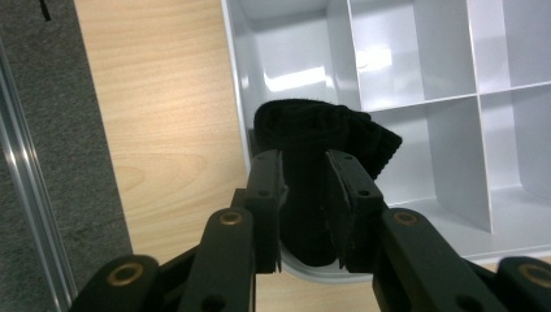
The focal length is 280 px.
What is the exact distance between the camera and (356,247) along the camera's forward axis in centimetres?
7.9

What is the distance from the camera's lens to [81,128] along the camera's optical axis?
0.846 m

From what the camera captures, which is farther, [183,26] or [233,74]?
[183,26]

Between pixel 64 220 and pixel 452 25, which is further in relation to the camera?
pixel 64 220

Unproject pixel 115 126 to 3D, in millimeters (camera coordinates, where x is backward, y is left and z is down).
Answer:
(-206, 118, -22)

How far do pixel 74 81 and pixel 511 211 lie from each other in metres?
1.035

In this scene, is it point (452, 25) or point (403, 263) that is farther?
point (452, 25)

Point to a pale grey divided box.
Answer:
(416, 98)

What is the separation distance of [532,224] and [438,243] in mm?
144

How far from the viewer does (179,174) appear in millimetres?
208

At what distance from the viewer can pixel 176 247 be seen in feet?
0.698

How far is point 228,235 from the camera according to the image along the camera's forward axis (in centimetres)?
6.4

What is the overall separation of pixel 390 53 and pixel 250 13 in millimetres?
101

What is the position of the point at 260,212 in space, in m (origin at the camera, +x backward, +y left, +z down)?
(-0.076, 0.004, 0.015)

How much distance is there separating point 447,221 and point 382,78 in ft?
0.343

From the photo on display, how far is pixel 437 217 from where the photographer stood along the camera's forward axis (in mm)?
185

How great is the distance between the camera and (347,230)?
0.263 feet

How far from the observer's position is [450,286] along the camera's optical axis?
0.050m
